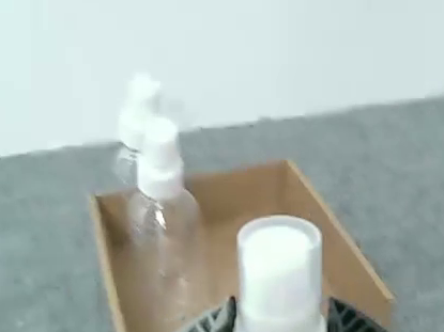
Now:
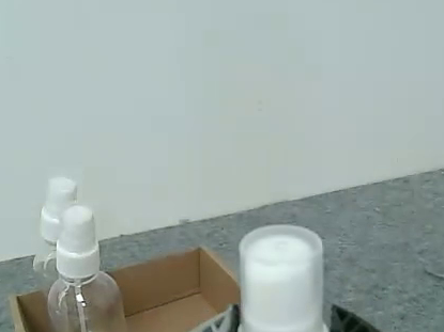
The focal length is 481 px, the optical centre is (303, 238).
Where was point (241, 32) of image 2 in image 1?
out of view
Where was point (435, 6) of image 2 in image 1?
out of view
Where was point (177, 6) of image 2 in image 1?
out of view
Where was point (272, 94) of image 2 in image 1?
out of view
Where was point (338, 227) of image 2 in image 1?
[439, 144]
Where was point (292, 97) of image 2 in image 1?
out of view
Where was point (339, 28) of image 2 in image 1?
out of view
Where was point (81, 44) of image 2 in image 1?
out of view
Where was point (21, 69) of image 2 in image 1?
out of view
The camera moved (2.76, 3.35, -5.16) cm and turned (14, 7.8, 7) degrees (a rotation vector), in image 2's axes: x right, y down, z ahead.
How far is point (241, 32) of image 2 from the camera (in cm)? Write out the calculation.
Same point in image 1: out of view, so can't triangulate
Depth by eye ≈ 55.0 cm
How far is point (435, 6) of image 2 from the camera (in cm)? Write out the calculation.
Same point in image 1: out of view, so can't triangulate
Depth by eye ≈ 67.0 cm
